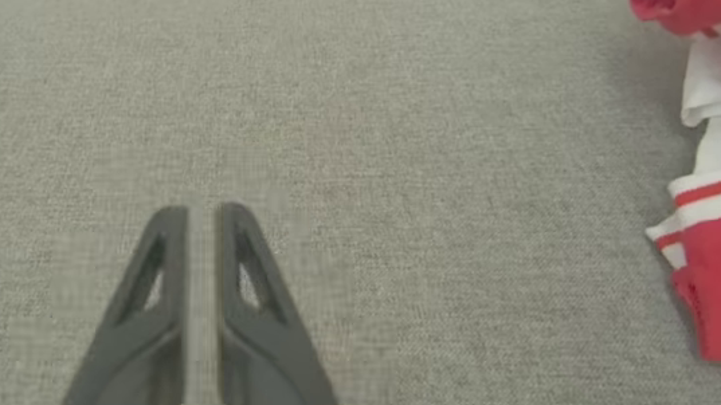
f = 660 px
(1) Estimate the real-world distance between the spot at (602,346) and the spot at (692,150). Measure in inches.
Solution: 3.8 in
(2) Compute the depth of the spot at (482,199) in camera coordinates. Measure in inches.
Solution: 8.6 in
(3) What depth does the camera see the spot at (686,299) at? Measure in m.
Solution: 0.188 m
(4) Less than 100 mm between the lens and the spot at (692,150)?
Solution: no
